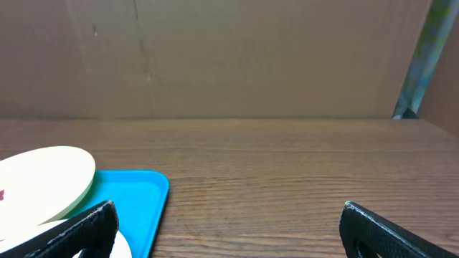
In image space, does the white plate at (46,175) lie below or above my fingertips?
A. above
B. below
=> A.
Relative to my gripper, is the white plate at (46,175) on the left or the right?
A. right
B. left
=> B.
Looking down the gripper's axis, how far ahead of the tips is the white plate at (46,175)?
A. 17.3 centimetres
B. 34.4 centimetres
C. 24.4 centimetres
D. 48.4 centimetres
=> C.
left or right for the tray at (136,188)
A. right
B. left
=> B.
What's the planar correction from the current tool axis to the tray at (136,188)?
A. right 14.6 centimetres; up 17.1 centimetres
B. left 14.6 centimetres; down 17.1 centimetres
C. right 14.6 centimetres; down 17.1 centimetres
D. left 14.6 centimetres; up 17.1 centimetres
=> B.
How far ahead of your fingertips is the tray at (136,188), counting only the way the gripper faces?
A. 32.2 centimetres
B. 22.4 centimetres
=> B.
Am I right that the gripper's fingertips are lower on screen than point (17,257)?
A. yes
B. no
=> B.
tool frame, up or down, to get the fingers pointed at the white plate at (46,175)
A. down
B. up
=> A.
